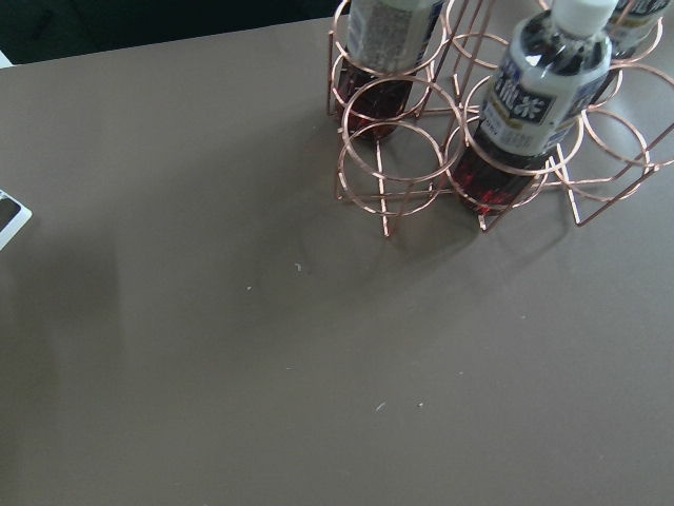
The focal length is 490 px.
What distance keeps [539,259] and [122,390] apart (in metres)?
0.375

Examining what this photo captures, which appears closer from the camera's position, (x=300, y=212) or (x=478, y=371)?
(x=478, y=371)

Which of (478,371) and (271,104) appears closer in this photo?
(478,371)

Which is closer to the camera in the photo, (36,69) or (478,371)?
(478,371)

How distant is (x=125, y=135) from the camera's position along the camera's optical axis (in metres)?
0.468

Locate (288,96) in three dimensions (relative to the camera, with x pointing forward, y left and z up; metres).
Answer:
(0.487, 0.049, 0.158)

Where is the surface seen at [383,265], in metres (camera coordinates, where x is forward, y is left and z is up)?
(0.437, -0.041, -0.008)

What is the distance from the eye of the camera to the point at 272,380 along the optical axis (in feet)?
1.322

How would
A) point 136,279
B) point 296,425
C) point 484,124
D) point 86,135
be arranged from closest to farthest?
1. point 484,124
2. point 296,425
3. point 136,279
4. point 86,135

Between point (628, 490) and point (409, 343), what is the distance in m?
0.205

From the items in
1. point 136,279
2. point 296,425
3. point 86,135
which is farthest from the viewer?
point 86,135

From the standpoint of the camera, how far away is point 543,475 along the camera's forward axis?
0.387 m

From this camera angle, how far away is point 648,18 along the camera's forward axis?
358mm

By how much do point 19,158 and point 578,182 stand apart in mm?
527

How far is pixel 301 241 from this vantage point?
441mm

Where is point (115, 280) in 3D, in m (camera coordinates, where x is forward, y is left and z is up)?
(0.424, 0.192, -0.022)

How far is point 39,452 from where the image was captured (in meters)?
0.380

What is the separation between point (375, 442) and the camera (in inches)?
15.37

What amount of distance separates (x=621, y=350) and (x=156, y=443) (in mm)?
394

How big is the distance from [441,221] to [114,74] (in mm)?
355

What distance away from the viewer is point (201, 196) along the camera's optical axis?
0.451 m

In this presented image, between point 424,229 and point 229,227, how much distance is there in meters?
0.178

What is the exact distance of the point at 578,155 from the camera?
47.8 centimetres
